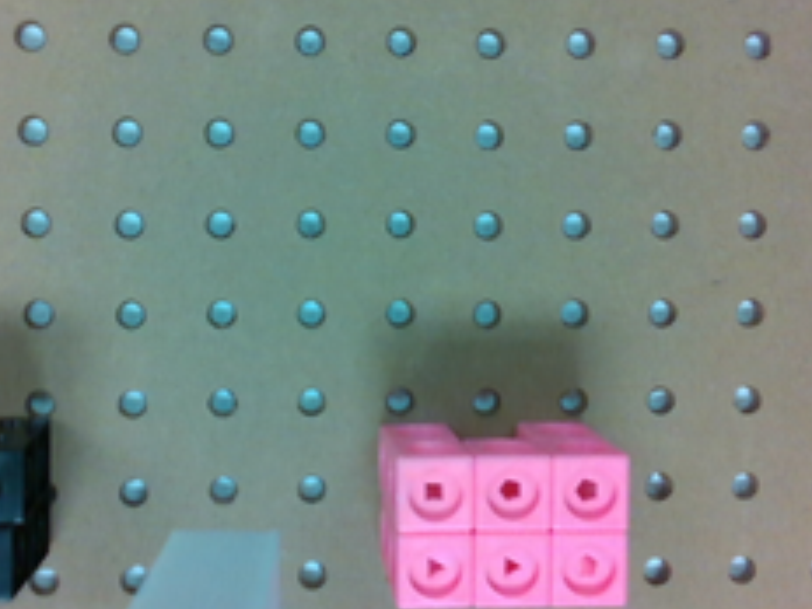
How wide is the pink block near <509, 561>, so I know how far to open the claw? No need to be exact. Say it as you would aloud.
two centimetres
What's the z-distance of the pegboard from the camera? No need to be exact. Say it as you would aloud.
thirty centimetres
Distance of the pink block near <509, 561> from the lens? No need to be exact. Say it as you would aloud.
twenty-seven centimetres
